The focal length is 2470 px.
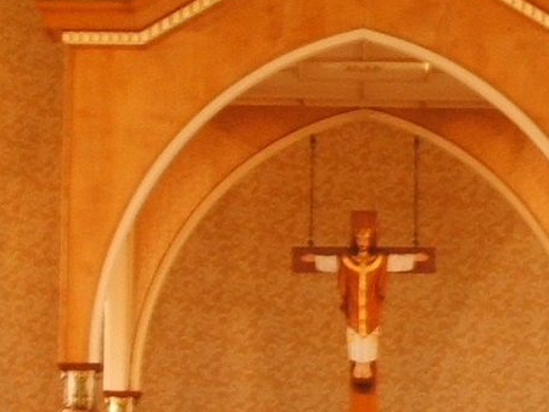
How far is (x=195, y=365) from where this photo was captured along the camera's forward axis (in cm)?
1983

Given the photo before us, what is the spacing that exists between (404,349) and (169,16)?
582 cm

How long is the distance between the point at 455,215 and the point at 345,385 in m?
1.66

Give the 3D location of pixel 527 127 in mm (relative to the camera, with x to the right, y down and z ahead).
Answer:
(1533, -476, 14903)

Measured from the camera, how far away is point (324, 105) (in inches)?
691

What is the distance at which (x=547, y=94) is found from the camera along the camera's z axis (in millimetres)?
14917

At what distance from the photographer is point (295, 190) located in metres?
20.0

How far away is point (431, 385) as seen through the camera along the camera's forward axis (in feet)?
65.3

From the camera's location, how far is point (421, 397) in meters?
19.9

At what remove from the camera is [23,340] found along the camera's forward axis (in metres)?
18.9

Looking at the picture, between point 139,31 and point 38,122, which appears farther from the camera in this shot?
point 38,122

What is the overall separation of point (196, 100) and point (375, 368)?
3.01 m

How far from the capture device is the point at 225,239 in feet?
65.6

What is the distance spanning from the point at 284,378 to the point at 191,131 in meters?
5.35

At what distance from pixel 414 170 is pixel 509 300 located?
4.29 feet

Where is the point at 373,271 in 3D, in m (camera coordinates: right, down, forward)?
(0.68, 0.45, 16.93)

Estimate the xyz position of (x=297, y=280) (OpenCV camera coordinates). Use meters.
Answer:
(0.19, 0.61, 19.99)

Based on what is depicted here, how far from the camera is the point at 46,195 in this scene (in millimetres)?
19032

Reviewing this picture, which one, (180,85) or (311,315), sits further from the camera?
(311,315)

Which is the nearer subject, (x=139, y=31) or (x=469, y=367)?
(x=139, y=31)

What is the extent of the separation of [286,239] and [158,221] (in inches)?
104
